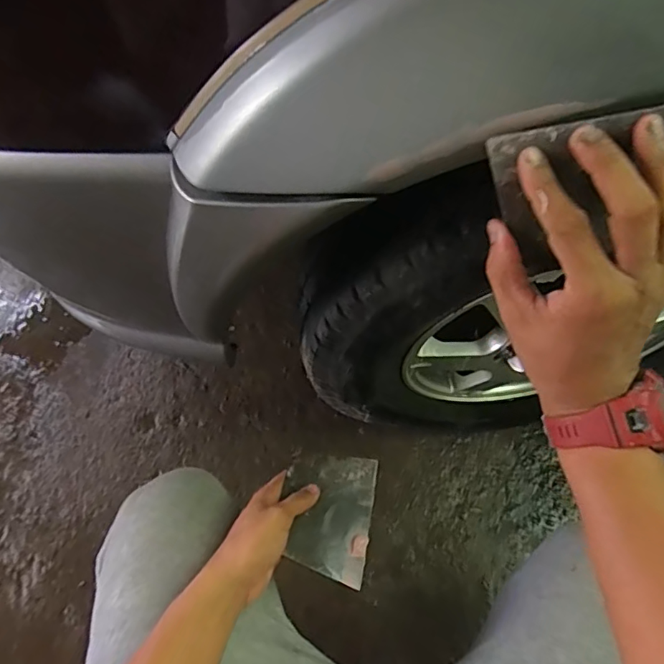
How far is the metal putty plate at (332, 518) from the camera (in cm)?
55.5
